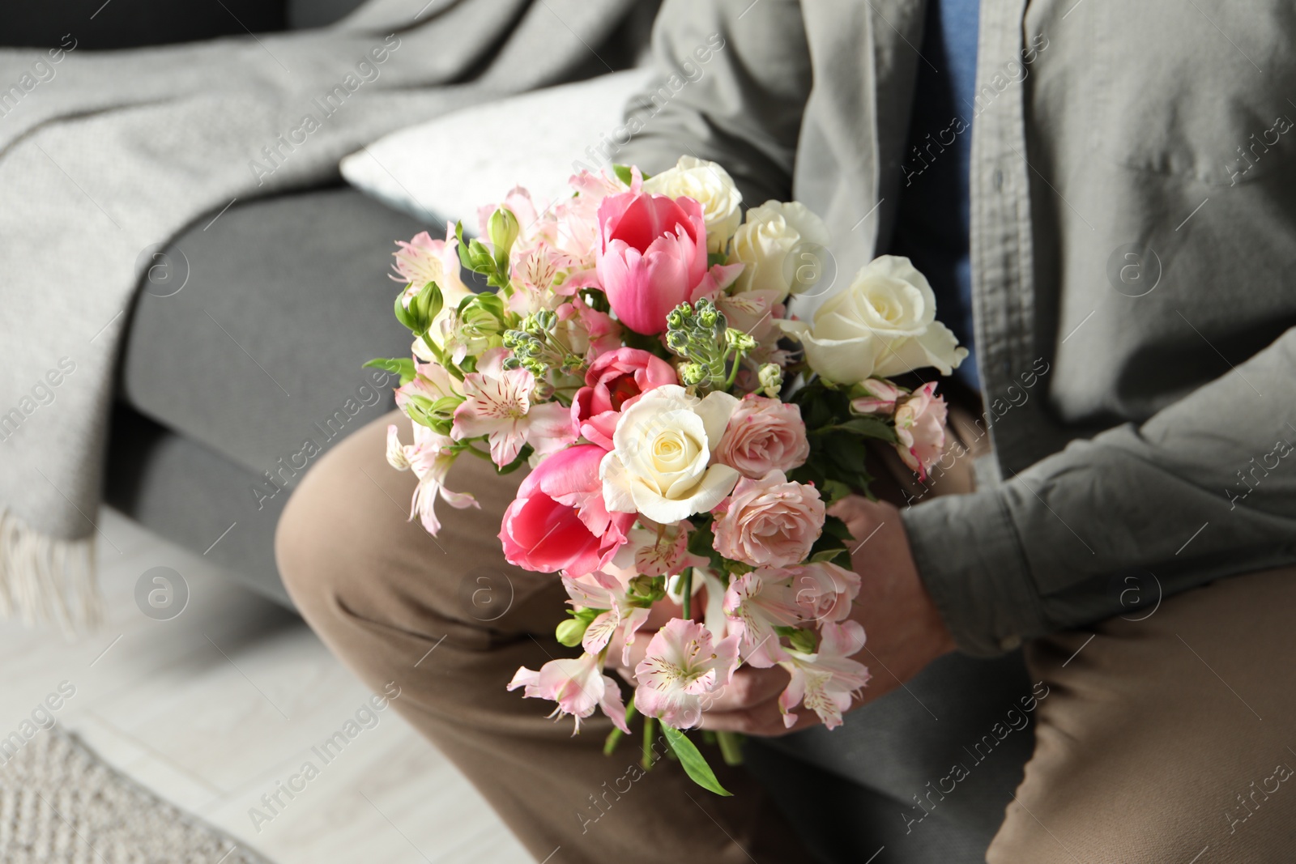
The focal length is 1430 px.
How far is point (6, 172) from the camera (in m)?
1.347
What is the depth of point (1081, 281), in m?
0.908
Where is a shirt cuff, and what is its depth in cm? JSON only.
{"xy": [975, 570], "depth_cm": 84.9}
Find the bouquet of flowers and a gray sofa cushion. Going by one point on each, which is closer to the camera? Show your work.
Bouquet of flowers: pixel (671, 427), depth ≈ 62.4 cm
Gray sofa cushion: pixel (269, 328), depth ≈ 115.9 cm
Comparison: 62.4 < 115.9
Answer: bouquet of flowers
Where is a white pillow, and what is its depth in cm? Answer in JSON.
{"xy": [496, 149], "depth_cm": 124.8}
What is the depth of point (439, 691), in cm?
94.7
